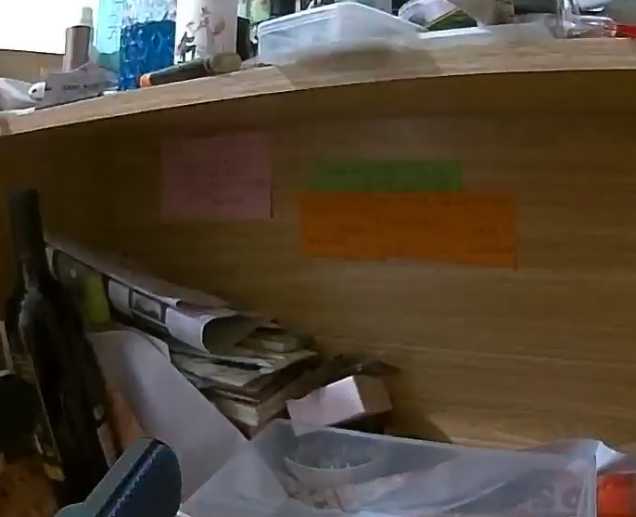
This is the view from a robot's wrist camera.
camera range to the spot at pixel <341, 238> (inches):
21.1
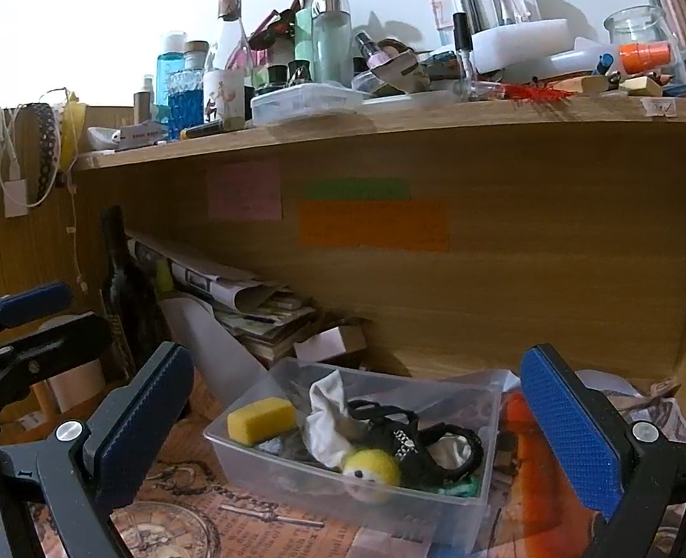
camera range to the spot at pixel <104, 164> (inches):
15.4
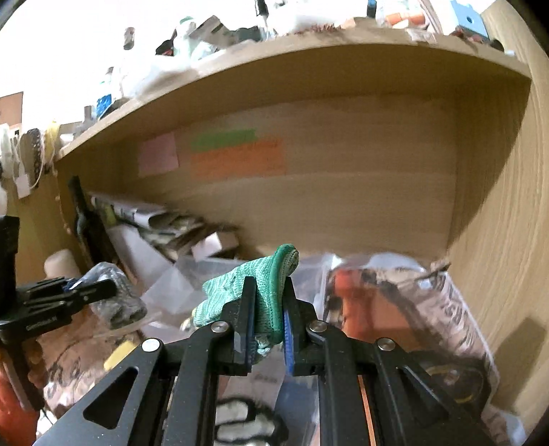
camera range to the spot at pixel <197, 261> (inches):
15.0
